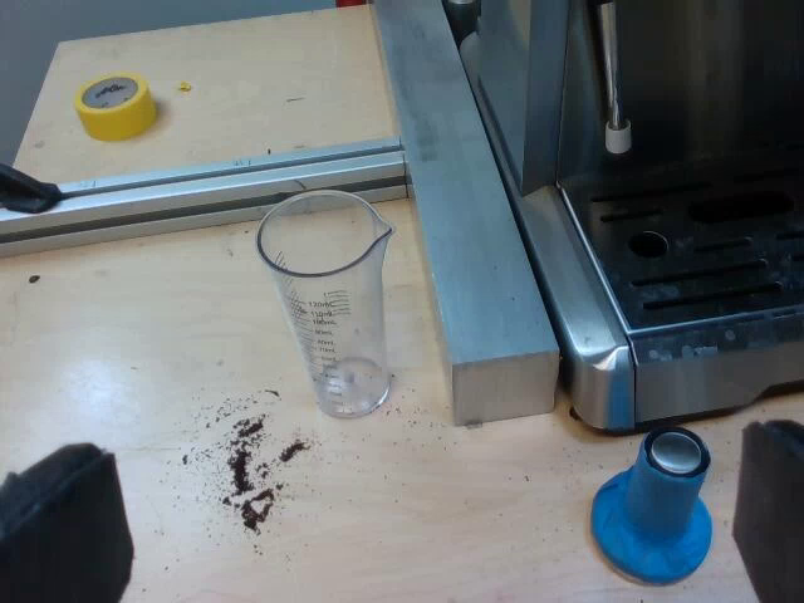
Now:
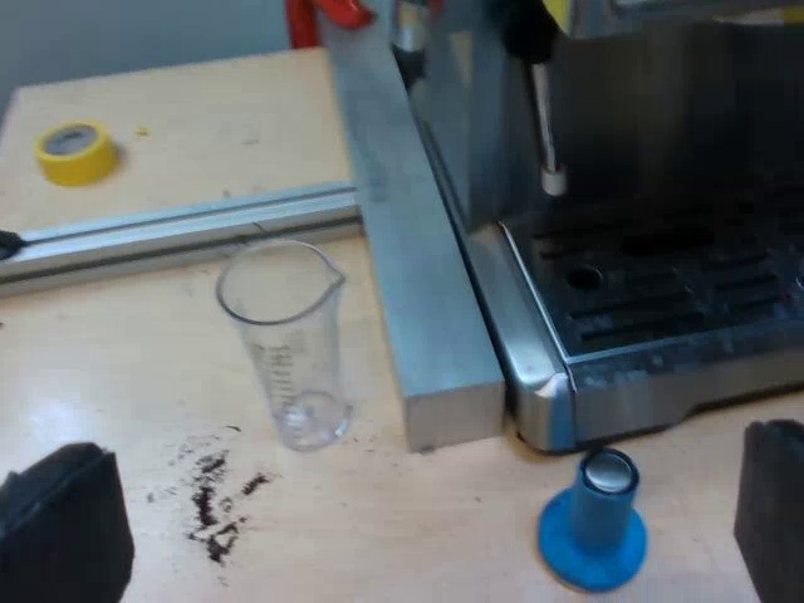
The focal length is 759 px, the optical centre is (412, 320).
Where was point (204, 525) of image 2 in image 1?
[239, 490]
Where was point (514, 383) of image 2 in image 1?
[570, 355]
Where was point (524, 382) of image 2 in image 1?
[581, 354]
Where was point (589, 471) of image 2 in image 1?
[654, 450]
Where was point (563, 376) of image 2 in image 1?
[625, 349]
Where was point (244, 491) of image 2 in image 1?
[281, 458]
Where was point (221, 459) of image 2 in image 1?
[259, 423]
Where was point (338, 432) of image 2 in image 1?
[380, 401]
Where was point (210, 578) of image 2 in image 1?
[244, 545]
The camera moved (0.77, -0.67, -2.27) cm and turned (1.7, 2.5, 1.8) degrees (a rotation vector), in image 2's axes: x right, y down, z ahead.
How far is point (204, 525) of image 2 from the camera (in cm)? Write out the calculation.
Match in image 1: (239, 490)
Lens distortion: small
Corrected for the turn = (239, 490) rotated by (-1.7, -2.5, -1.8) degrees = (208, 522)
Shift in x = 208 - 204 = 4 px, too small to triangulate
Estimated depth ≈ 38.3 cm
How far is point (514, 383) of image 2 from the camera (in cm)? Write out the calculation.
Match in image 1: (570, 355)
Lens distortion: small
Corrected for the turn = (570, 355) rotated by (-1.7, -2.5, -1.8) degrees = (537, 373)
Shift in x = 537 - 514 = 23 px
Pixels from centre = 537 - 412 = 125 px
Depth = (focal length * move right - pixels from centre * move ahead) / shift = (759 * 0.77 - 125 * (-2.27)) / 23 = (584.43 - (-283.75)) / 23 = 868.18 / 23 = 37.7 cm
